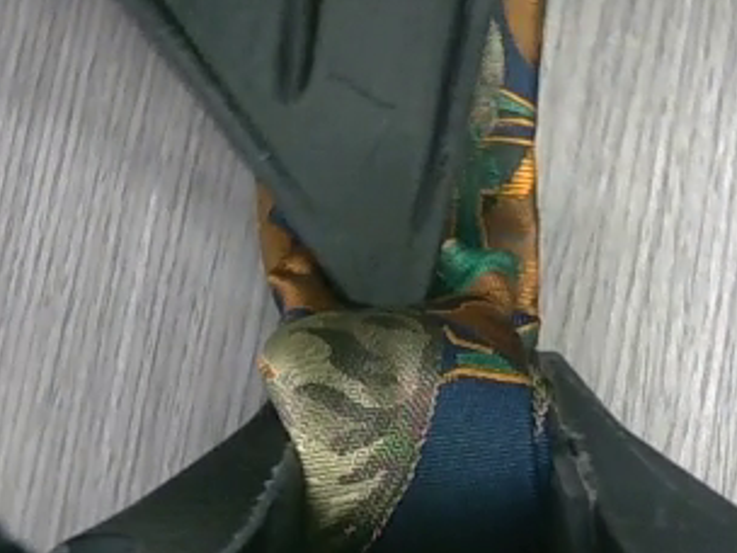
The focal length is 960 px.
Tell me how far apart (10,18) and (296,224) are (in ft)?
0.258

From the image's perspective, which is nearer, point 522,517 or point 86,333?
point 522,517

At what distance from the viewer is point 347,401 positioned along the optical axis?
0.349 ft

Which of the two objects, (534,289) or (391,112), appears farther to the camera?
(534,289)

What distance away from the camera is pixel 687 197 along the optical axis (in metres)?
0.151

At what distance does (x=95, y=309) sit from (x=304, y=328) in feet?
0.201

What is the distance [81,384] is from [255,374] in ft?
0.096

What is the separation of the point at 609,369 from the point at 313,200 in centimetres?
5.7

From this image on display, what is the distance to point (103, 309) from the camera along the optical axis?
0.536ft

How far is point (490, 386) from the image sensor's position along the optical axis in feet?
0.361

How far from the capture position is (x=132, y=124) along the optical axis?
16.6cm

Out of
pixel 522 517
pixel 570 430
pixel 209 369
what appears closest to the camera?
pixel 522 517

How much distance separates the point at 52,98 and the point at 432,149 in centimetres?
7.9

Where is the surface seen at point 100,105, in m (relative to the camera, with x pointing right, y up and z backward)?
(-0.046, 0.029, -0.167)

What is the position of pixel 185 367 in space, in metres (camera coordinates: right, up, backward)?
(-0.030, -0.015, -0.160)

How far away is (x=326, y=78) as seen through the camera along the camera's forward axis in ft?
0.393

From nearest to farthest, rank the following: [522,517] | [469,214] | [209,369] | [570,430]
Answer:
[522,517] < [570,430] < [469,214] < [209,369]

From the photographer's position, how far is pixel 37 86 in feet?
0.556

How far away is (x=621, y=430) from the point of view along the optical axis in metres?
0.109

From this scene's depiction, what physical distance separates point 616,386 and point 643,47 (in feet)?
0.185

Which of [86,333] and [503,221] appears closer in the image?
[503,221]

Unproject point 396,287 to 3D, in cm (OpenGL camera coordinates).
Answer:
(0.4, -0.1, -13.0)

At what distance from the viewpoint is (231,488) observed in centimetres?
9.3
